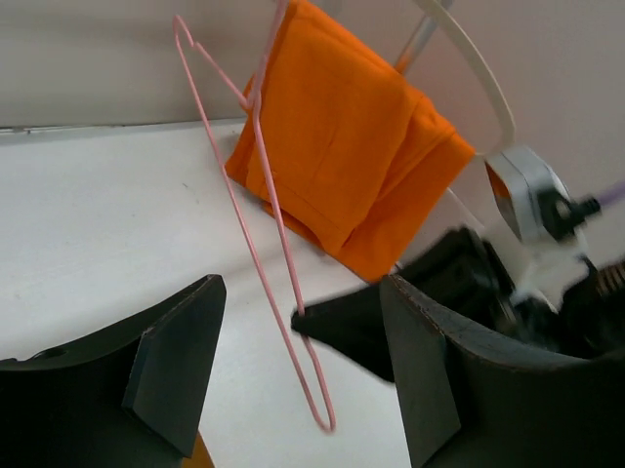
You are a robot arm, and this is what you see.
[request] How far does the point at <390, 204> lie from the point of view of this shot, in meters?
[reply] 0.558 meters.
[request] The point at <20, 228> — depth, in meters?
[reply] 0.421 meters.
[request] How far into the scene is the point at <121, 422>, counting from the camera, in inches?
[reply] 2.8 inches.
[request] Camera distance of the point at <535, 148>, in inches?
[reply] 21.2 inches.
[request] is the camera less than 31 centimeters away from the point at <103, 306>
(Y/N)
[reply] N.
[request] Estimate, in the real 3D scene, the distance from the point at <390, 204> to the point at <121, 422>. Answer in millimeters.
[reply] 515 millimeters.
